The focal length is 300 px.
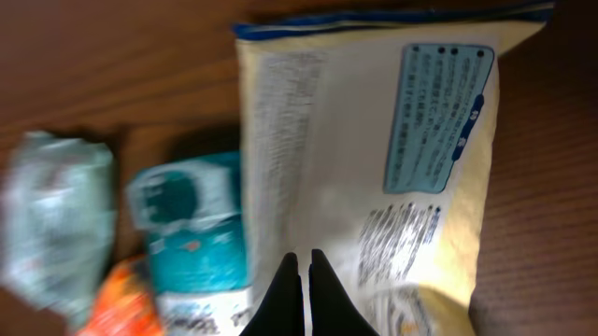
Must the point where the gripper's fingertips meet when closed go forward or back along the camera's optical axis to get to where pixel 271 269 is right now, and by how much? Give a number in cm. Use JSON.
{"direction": "forward", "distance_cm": 6.5}

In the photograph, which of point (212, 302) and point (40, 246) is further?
point (40, 246)

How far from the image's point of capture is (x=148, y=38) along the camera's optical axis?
19.4 cm

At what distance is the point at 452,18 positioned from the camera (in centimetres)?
12.0

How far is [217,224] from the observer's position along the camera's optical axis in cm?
14.7

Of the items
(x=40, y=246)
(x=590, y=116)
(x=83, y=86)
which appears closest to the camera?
(x=590, y=116)

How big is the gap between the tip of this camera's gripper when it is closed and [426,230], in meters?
0.074

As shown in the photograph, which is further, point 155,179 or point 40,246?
point 40,246

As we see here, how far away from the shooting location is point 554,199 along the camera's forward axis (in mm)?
140

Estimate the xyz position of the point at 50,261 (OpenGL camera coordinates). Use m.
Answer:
(-0.155, -0.060, -0.190)

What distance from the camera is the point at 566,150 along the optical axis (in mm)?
137

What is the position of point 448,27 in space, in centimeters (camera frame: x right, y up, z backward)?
(6.0, 5.4, -11.7)

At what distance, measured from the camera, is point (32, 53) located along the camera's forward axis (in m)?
0.223

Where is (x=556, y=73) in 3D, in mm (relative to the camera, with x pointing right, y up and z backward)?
(118, 42, -136)

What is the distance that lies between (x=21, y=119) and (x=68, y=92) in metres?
0.053

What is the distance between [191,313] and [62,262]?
103mm

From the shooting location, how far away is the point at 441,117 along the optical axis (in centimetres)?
12.3

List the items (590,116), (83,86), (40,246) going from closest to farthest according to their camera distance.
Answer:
(590,116), (40,246), (83,86)

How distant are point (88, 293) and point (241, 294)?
12.4 centimetres

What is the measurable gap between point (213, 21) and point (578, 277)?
9.10 inches

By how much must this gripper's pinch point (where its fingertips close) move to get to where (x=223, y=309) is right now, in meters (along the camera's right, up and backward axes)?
(-0.037, -0.038, -0.058)

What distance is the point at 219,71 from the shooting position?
0.596 feet

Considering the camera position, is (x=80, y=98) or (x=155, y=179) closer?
(x=155, y=179)

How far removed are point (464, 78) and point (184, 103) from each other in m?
0.154

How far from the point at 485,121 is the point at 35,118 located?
29.3 cm

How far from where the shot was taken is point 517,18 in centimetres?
11.6

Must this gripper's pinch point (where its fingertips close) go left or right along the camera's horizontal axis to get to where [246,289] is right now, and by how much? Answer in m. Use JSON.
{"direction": "left", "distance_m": 0.025}
